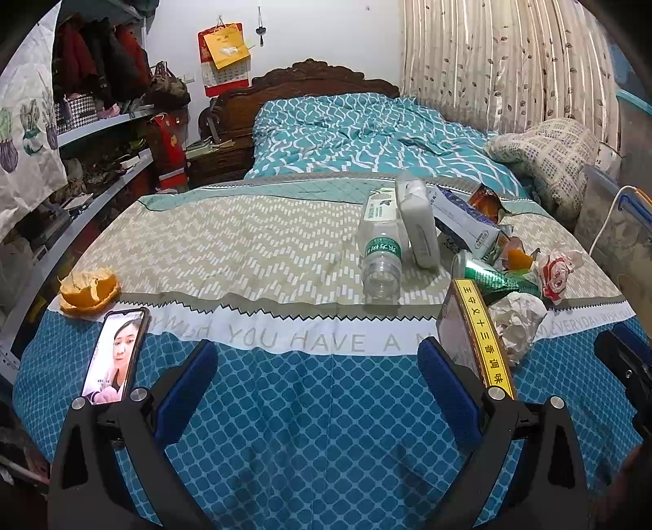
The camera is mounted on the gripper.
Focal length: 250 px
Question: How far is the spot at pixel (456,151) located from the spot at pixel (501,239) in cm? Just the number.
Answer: 82.8

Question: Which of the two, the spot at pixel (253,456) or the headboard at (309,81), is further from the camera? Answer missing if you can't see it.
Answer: headboard at (309,81)

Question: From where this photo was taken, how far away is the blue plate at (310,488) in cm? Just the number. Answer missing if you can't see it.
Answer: missing

